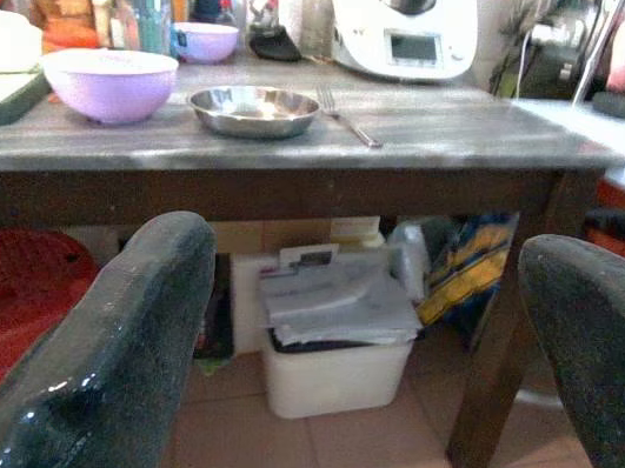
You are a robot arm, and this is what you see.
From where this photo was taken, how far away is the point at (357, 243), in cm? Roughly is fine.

117 cm

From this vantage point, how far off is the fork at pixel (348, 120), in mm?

616 mm

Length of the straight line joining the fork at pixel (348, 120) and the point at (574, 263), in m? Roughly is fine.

0.56 m

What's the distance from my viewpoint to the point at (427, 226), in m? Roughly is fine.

1.26 m

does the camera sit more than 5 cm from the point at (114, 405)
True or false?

true

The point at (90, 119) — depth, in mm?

539 mm

